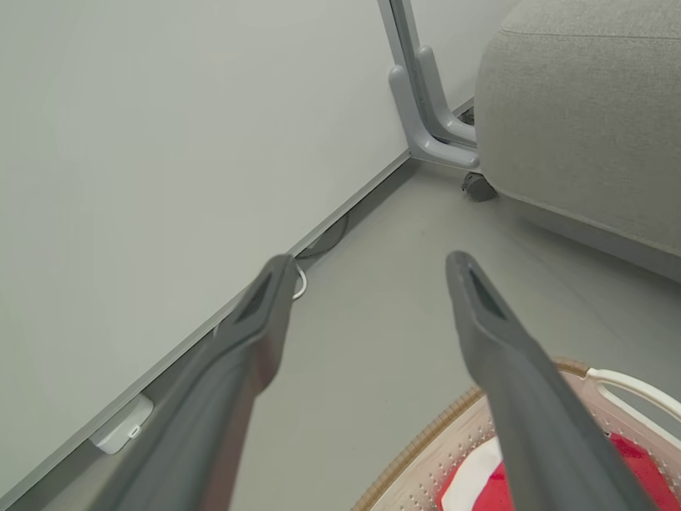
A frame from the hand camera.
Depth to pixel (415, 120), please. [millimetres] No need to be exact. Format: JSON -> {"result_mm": 777}
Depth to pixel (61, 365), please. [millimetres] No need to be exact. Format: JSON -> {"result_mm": 576}
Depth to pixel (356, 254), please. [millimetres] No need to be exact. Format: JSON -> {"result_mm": 771}
